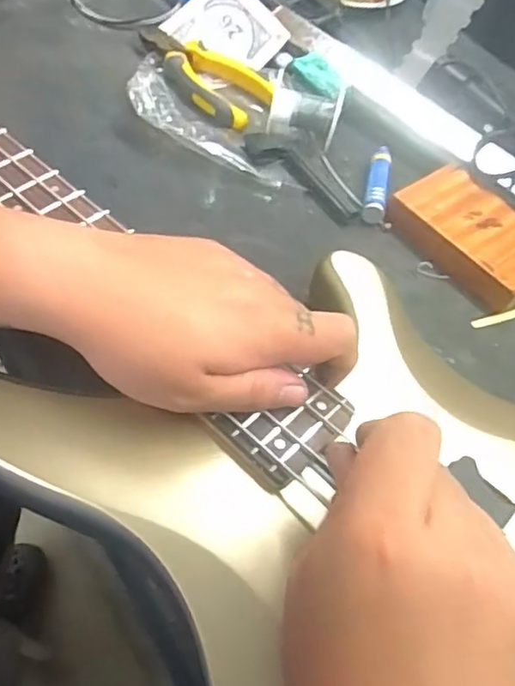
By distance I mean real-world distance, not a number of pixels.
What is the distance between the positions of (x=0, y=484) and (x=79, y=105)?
36.2cm

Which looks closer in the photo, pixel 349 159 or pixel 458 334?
pixel 458 334

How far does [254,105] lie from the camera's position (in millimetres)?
557

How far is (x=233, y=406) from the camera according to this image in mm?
287

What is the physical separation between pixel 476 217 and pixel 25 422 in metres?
0.36

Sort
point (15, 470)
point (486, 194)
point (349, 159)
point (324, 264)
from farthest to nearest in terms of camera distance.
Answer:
1. point (349, 159)
2. point (486, 194)
3. point (324, 264)
4. point (15, 470)

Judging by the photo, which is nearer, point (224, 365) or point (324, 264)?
point (224, 365)

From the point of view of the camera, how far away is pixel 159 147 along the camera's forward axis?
1.654 feet

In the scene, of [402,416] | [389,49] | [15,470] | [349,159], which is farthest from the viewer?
[389,49]

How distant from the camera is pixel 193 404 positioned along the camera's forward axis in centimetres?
27.7

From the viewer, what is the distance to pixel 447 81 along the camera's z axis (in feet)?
1.85

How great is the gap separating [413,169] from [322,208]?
0.09 m

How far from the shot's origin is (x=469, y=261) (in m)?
0.46

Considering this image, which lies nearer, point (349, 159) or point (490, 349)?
point (490, 349)

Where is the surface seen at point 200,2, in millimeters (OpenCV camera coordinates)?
(-57, -324, 593)

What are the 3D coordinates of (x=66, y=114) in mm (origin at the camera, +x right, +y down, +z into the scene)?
(-164, -193, 505)

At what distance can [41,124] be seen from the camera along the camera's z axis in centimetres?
48.9

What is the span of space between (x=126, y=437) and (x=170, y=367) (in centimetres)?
5.7

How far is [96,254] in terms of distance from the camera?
277 millimetres

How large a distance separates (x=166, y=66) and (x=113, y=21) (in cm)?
10.2

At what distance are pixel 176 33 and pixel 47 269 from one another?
1.376ft

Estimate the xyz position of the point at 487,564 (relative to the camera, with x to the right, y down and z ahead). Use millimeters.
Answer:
(73, 71, 188)

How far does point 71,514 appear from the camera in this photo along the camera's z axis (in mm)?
280
